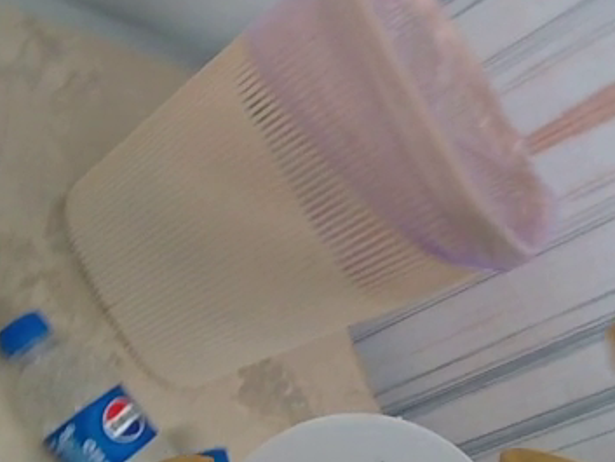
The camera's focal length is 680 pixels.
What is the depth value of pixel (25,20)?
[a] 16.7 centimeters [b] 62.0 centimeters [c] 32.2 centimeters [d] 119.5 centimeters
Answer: b
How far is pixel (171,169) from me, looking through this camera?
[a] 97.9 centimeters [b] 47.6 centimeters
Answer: b
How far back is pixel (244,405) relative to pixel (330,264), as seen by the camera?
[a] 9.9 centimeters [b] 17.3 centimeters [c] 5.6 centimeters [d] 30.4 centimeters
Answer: b
